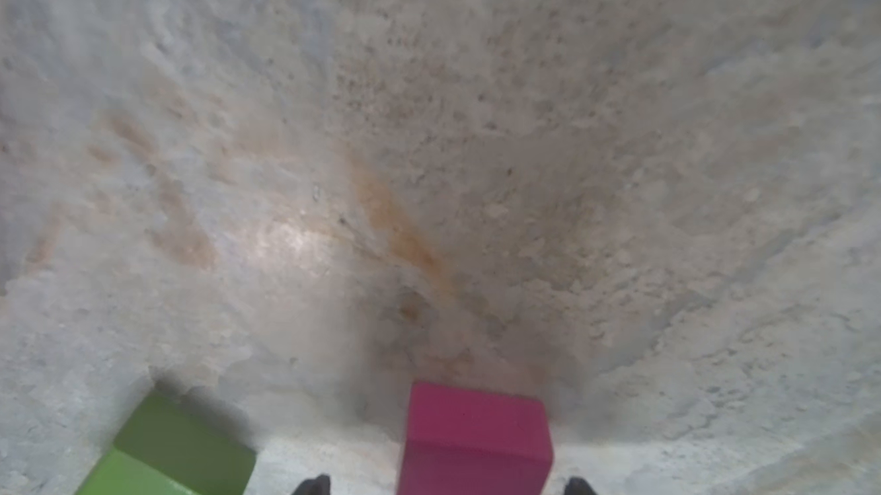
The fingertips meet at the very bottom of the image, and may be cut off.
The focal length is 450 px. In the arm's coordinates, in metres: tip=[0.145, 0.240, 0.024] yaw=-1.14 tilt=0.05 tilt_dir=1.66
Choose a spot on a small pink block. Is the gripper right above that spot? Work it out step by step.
Small pink block: pixel (472, 464)
Spot straight below the gripper: (446, 491)
Offset right in the image ≈ 0.005 m
Offset up in the image ≈ 0.008 m
Image right, in the arm's axes = (cos(yaw), sin(yaw)) = (cos(-1.14), sin(-1.14)) = (0.418, -0.909)
Image up, in the arm's axes = (-sin(yaw), cos(yaw)) = (0.909, 0.418)
Move = offset right · image right + offset up · image up = 0.005 · (0.418, -0.909) + 0.008 · (0.909, 0.418) = (0.009, -0.001) m
Target = tip + move = (0.145, 0.240) + (0.009, -0.001) = (0.154, 0.239) m
Length of the move = √(0.009² + (-0.001)²) = 0.009 m
Lined up (within 0.02 m)? 0.009 < 0.02, so yes
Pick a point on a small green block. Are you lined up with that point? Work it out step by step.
Small green block: pixel (162, 482)
Spot straight below the gripper: (446, 491)
Offset right in the image ≈ -0.063 m
Offset up in the image ≈ -0.001 m
Image right, in the arm's axes = (cos(yaw), sin(yaw)) = (cos(-1.14), sin(-1.14)) = (0.418, -0.909)
Image up, in the arm's axes = (-sin(yaw), cos(yaw)) = (0.909, 0.418)
Move = offset right · image right + offset up · image up = -0.063 · (0.418, -0.909) + (-0.001) · (0.909, 0.418) = (-0.027, 0.057) m
Target = tip + move = (0.145, 0.240) + (-0.027, 0.057) = (0.118, 0.297) m
Length of the move = √((-0.027)² + 0.057²) = 0.063 m
Lined up (within 0.02 m)? 0.063 ≥ 0.02, so no
